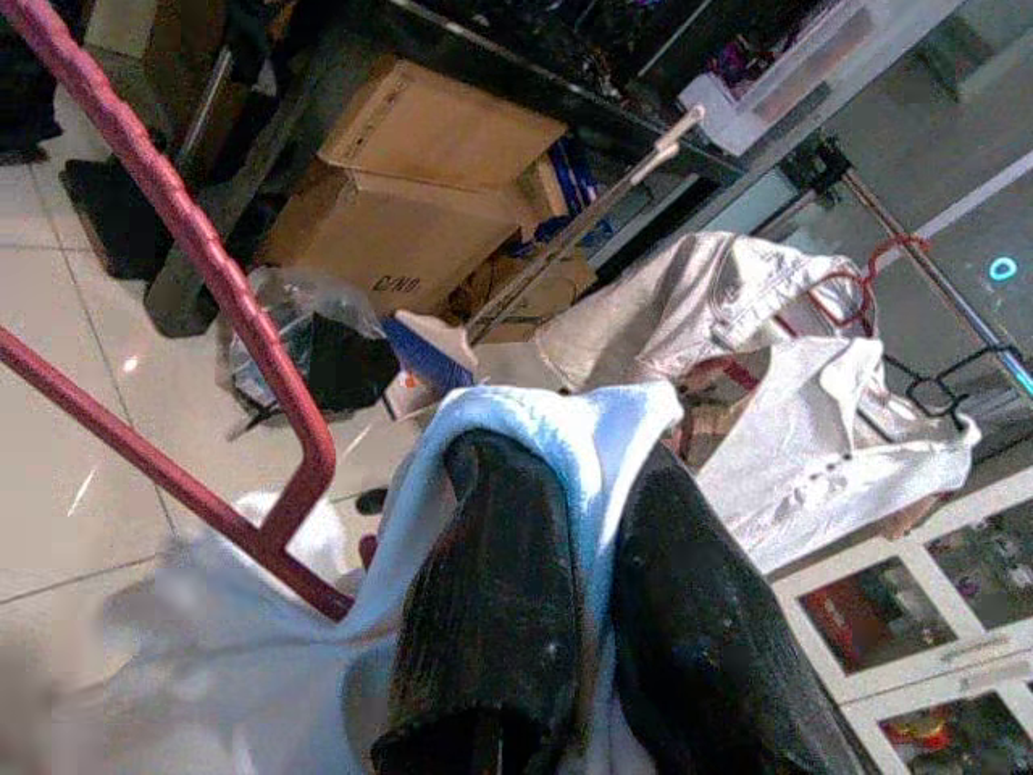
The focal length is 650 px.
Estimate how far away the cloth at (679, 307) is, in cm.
83.9
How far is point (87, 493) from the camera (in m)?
0.865
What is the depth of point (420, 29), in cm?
83.2
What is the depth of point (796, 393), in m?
0.743
